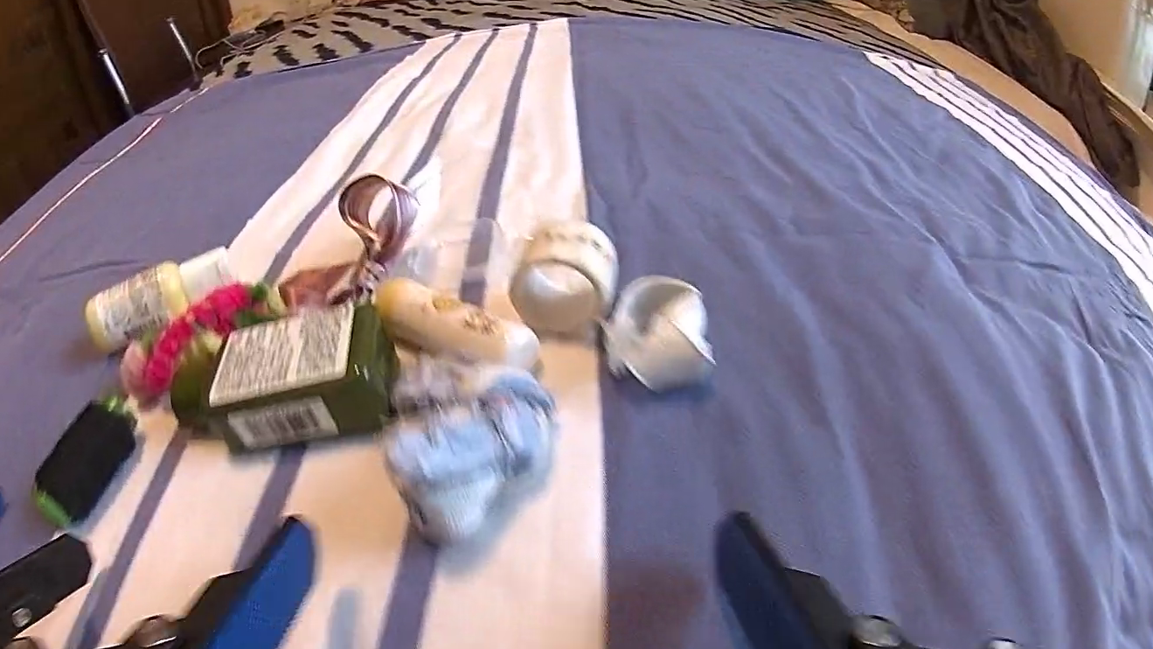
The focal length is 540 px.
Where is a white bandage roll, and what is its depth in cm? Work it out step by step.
Pixel: (567, 270)
Opposite edges: (558, 335), (568, 222)
Size in the image = √((568 − 558)² + (335 − 222)²) = 113 px
True size ≈ 3.9 cm
Distance = focal length × true size / size in the image = 540 × 3.9 / 113 = 18.6 cm
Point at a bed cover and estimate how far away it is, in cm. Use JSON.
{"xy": [956, 401], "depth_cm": 13.9}
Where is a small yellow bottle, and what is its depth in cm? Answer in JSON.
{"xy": [135, 306], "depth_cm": 21.1}
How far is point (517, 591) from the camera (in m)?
0.123
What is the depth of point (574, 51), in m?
0.490
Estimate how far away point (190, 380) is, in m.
0.171
